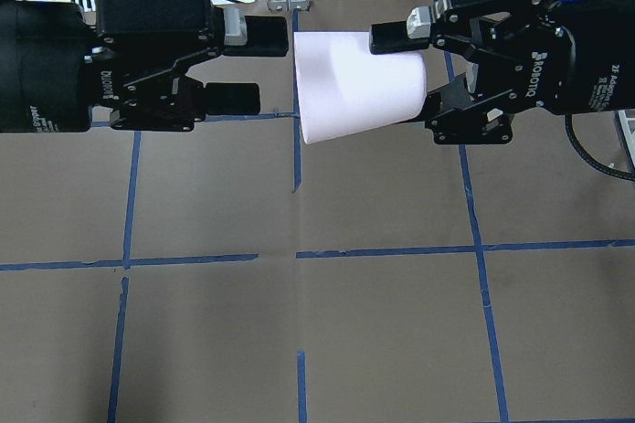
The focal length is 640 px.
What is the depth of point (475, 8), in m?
0.387
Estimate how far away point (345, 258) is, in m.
0.875
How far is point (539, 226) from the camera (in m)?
0.879
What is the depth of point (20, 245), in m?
0.913
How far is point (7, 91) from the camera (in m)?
0.348
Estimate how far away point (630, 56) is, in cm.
39.5
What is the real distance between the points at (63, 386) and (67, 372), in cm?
1.9
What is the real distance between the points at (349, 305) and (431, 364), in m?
0.130
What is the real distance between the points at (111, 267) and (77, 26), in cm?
57.4
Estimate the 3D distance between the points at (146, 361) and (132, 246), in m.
0.173
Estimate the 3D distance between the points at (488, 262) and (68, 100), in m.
0.648
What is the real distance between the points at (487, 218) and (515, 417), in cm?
27.7
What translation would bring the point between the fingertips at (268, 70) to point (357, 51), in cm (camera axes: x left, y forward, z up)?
-5.9, 0.9, 1.5
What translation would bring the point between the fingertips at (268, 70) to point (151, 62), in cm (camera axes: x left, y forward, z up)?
6.6, -4.5, -0.9
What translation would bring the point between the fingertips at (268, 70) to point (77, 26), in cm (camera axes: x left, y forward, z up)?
10.3, -5.9, 0.6
